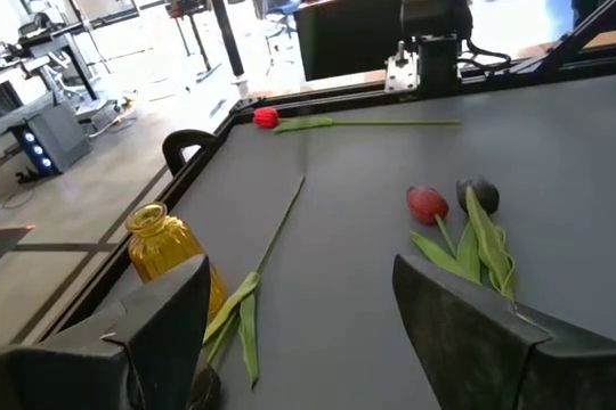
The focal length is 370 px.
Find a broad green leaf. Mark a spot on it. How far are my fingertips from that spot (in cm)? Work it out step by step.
Where the fingertips would meet: at (301, 273), depth ≈ 11.0 cm
Broad green leaf: at (246, 309), depth ≈ 32.6 cm
Ahead = object depth - fingertip depth = 32.6 - 11.0 = 21.6 cm
Right of the fingertips ≈ -2.8 cm
Down from the fingertips ≈ 7.0 cm
Straight-line distance = √(ahead² + right² + down²) = √(21.6² + (-2.8)² + 7.0²) = 22.9 cm
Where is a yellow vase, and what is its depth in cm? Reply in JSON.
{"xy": [163, 244], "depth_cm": 29.5}
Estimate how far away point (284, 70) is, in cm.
357.4
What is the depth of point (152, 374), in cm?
6.8
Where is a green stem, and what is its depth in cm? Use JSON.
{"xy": [439, 221], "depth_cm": 35.1}
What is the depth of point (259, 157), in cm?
57.6
